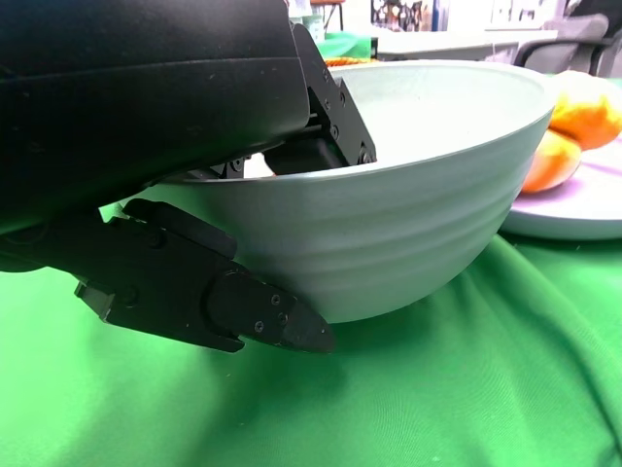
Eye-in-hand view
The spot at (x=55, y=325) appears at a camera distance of 7.8 inches.
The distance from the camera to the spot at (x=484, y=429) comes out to 5.2 inches.
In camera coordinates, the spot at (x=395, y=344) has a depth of 6.7 inches.
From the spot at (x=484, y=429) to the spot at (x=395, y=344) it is 1.9 inches.
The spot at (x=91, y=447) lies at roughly 5.5 inches from the camera.
